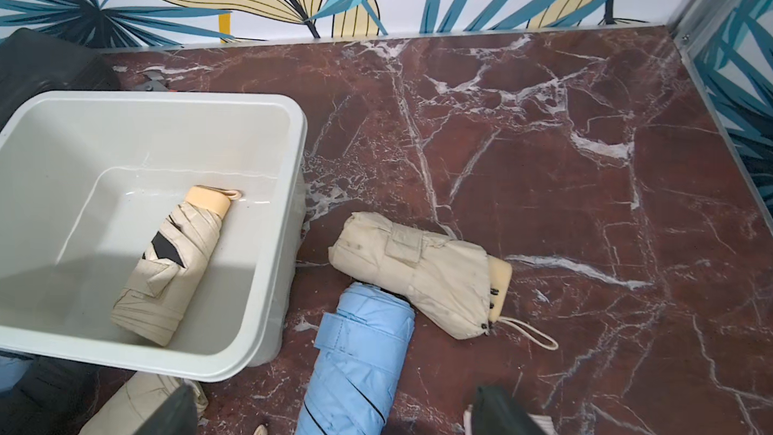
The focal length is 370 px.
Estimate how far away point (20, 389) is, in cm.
32.7
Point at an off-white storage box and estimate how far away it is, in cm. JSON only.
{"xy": [14, 279], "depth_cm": 35.0}
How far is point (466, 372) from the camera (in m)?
0.33
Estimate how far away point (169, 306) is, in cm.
36.1
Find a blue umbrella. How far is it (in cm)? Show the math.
Location: (364, 336)
Edges: (308, 386), (390, 409)
Apparent size = sqrt((390 - 308)^2 + (409 - 386)^2) = 85 px
Actual size: about 7.1 cm
Distance = focal length * actual size / apparent size = 370 * 7.1 / 85 = 30.9 cm
